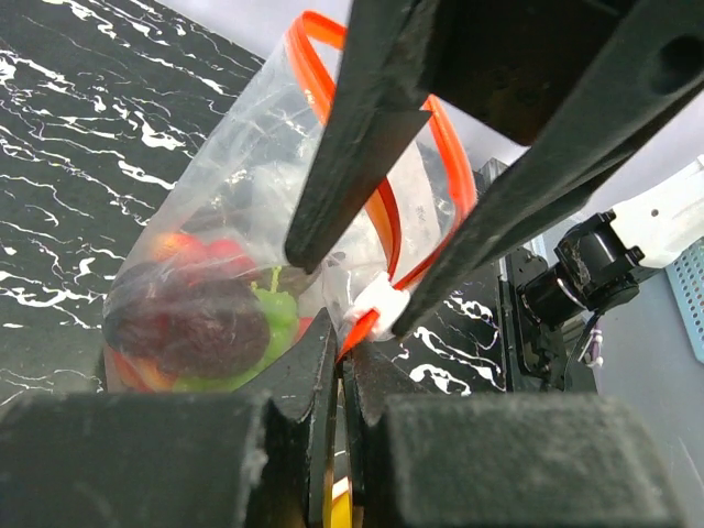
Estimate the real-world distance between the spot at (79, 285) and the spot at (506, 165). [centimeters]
65 cm
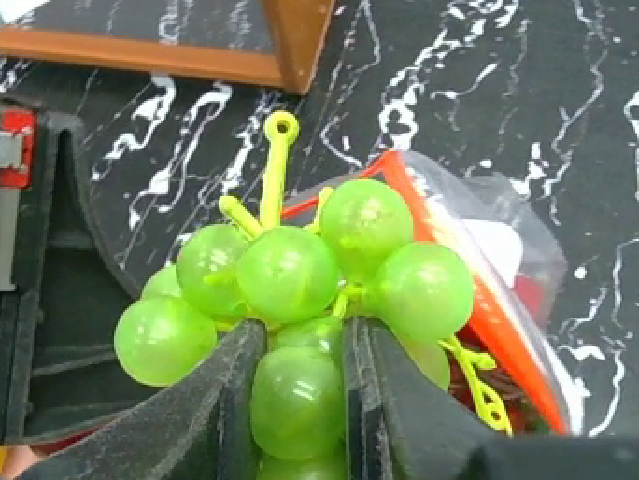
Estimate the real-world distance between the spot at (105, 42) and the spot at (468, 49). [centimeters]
25 cm
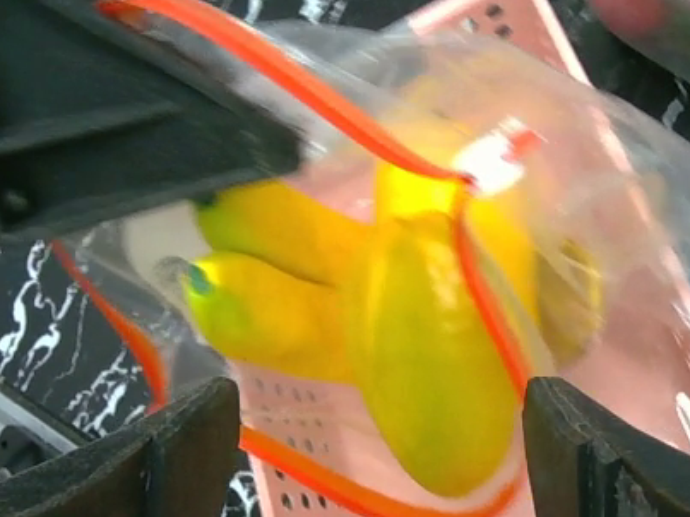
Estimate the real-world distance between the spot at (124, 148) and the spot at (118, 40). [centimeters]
3 cm
